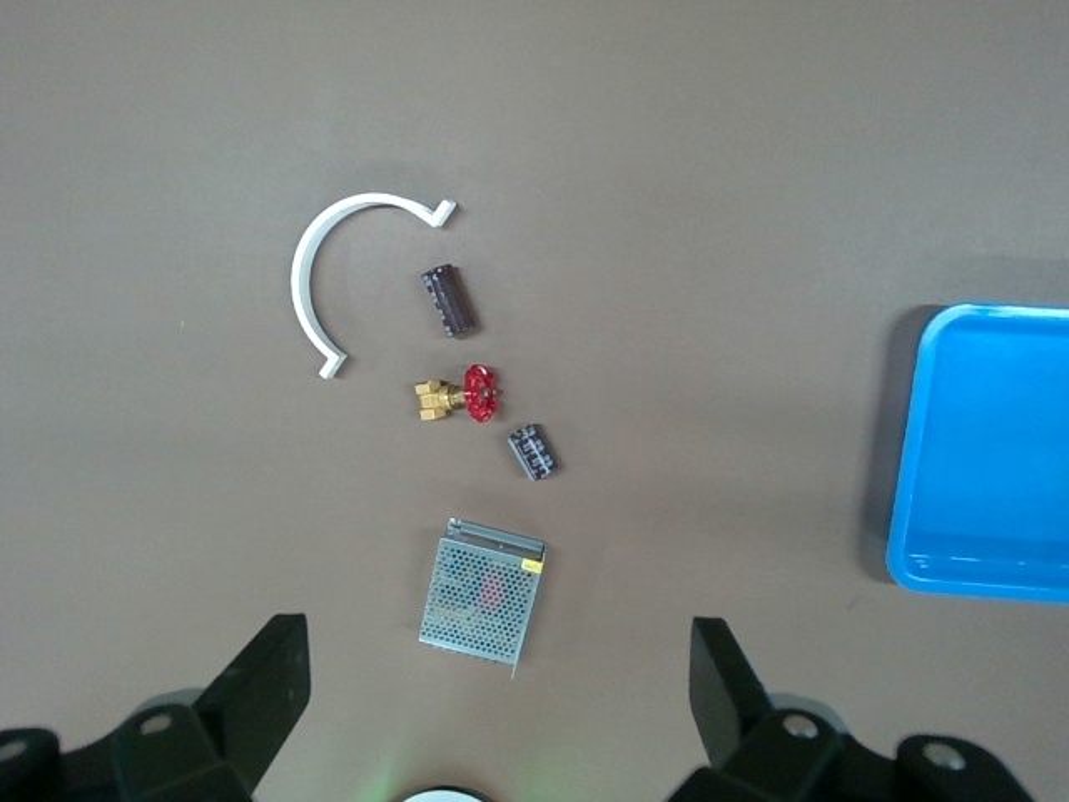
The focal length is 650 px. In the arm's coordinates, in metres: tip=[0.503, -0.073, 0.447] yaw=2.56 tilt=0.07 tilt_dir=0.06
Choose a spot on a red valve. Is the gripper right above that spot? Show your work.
Red valve: at (480, 383)
Spot straight below the gripper: (556, 411)
Offset right in the picture ≈ -0.065 m
Offset up in the picture ≈ 0.031 m
Picture right, in the arm's axes = (cos(yaw), sin(yaw)) = (cos(2.56), sin(2.56)) = (-0.836, 0.549)
Picture up, in the arm's axes = (-sin(yaw), cos(yaw)) = (-0.549, -0.836)
Move = offset right × picture right + offset up × picture up = -0.065 × (-0.836, 0.549) + 0.031 × (-0.549, -0.836) = (0.037, -0.062) m
New position = tip + move = (0.503, -0.073) + (0.037, -0.062) = (0.540, -0.135) m
Distance to move = √(0.037² + (-0.062)²) = 0.072 m
Lined up (within 0.02 m)? 0.072 ≥ 0.02, so no
